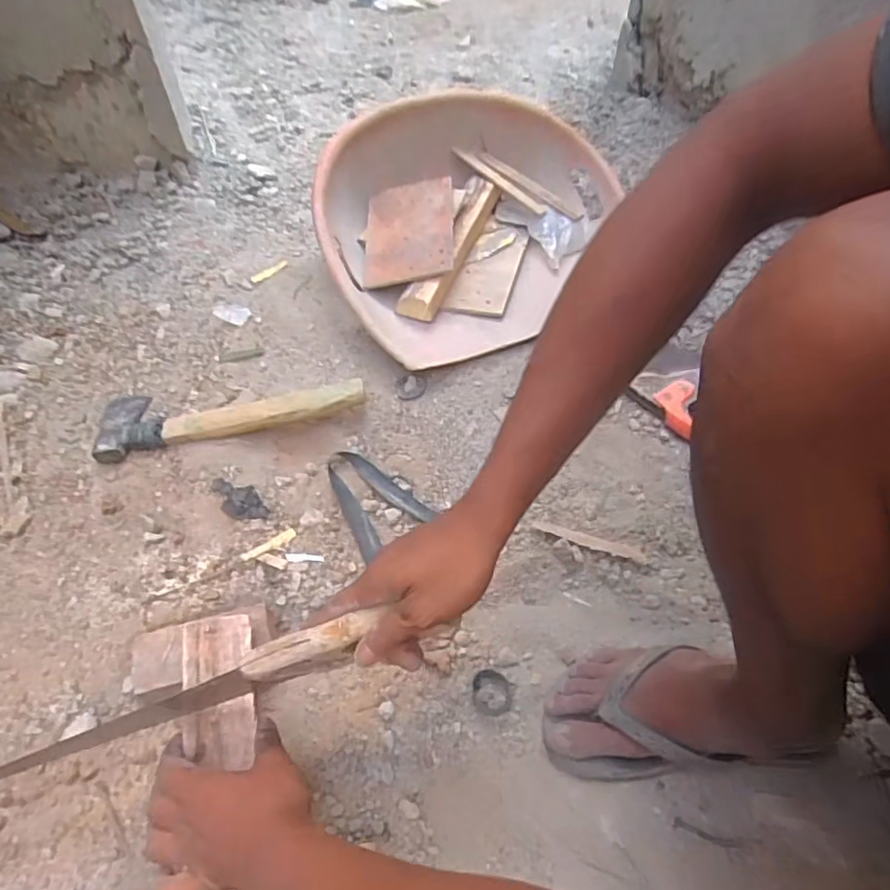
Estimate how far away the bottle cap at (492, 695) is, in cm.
56.4
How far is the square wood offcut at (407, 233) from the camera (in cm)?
87.0
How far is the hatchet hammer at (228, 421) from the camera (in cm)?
74.3
